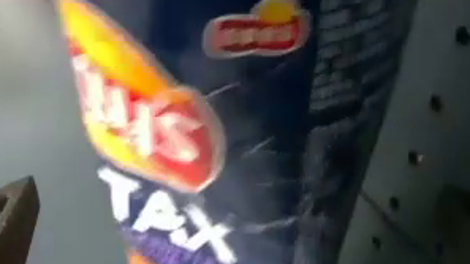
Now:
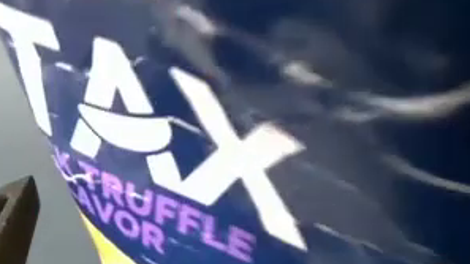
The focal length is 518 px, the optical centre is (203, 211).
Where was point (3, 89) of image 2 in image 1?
[11, 150]
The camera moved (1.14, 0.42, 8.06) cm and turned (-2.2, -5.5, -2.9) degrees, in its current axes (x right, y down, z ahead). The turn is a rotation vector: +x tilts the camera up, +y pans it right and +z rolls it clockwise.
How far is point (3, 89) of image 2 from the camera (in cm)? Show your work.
In image 1: (11, 150)
Lens distortion: small
Corrected for the turn = (11, 150) rotated by (2.2, 5.5, 2.9) degrees = (69, 124)
Disparity in x = 69 − 3 = 66 px
Pixels from centre = 69 − 203 = -134 px
Depth = (focal length × move right − pixels from centre × move ahead) ÷ disparity = (518 × 1.14 − (-134) × 8.06) ÷ 66 = (590.52 − (-1080.04)) ÷ 66 = 1670.56 ÷ 66 = 25.3 cm
